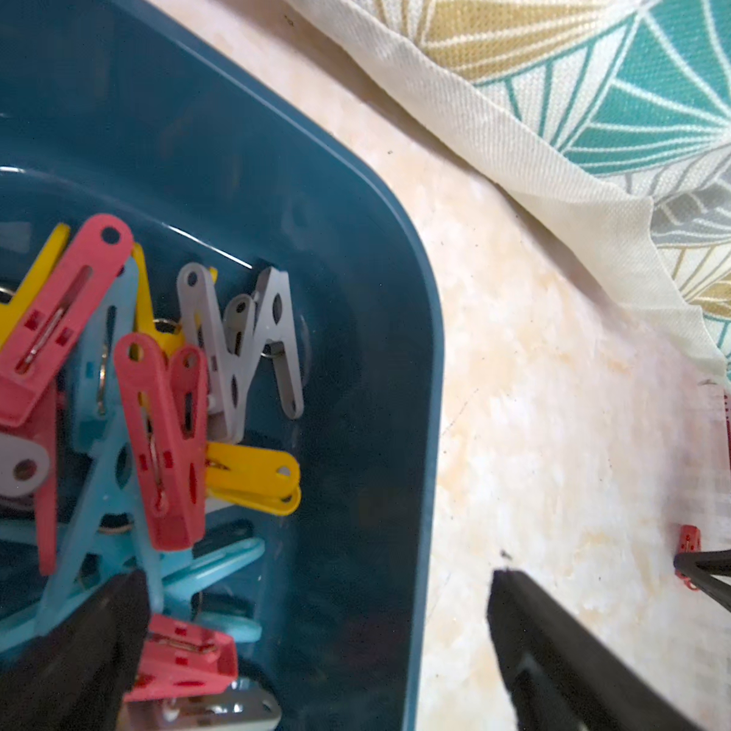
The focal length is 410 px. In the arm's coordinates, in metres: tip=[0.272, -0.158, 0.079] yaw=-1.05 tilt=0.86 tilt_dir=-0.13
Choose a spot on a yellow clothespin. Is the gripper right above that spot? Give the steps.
Yellow clothespin: at (251, 476)
Going straight down, the gripper lands at: (221, 544)
Error right in the image ~ -0.002 m
Error up in the image ~ 0.023 m
Image right, in the arm's axes = (cos(yaw), sin(yaw)) = (cos(-1.05), sin(-1.05)) = (0.498, -0.867)
Image up, in the arm's axes = (-sin(yaw), cos(yaw)) = (0.867, 0.498)
Move = error right * image right + error up * image up = -0.002 * (0.498, -0.867) + 0.023 * (0.867, 0.498) = (0.019, 0.013) m
Goal = tip + move = (0.272, -0.158) + (0.019, 0.013) = (0.291, -0.145) m
Length of the move = sqrt(0.019**2 + 0.013**2) = 0.023 m
Lined up (within 0.02 m)? 0.023 >= 0.02, so no
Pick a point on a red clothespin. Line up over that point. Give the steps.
Red clothespin: at (161, 389)
Going straight down, the gripper lands at: (221, 544)
Error right in the image ~ -0.031 m
Error up in the image ~ 0.045 m
Image right, in the arm's axes = (cos(yaw), sin(yaw)) = (cos(-1.05), sin(-1.05)) = (0.498, -0.867)
Image up, in the arm's axes = (-sin(yaw), cos(yaw)) = (0.867, 0.498)
Move = error right * image right + error up * image up = -0.031 * (0.498, -0.867) + 0.045 * (0.867, 0.498) = (0.024, 0.049) m
Goal = tip + move = (0.272, -0.158) + (0.024, 0.049) = (0.296, -0.109) m
Length of the move = sqrt(0.024**2 + 0.049**2) = 0.055 m
Lined up before moving (within 0.02 m)? 0.055 >= 0.02, so no
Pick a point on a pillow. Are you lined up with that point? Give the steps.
Pillow: at (673, 125)
Going straight down, the gripper lands at: (221, 544)
Error right in the image ~ 0.135 m
Error up in the image ~ 0.145 m
Image right, in the arm's axes = (cos(yaw), sin(yaw)) = (cos(-1.05), sin(-1.05)) = (0.498, -0.867)
Image up, in the arm's axes = (-sin(yaw), cos(yaw)) = (0.867, 0.498)
Move = error right * image right + error up * image up = 0.135 * (0.498, -0.867) + 0.145 * (0.867, 0.498) = (0.193, -0.045) m
Goal = tip + move = (0.272, -0.158) + (0.193, -0.045) = (0.465, -0.203) m
Length of the move = sqrt(0.193**2 + (-0.045)**2) = 0.198 m
Lined up (within 0.02 m)? 0.198 >= 0.02, so no
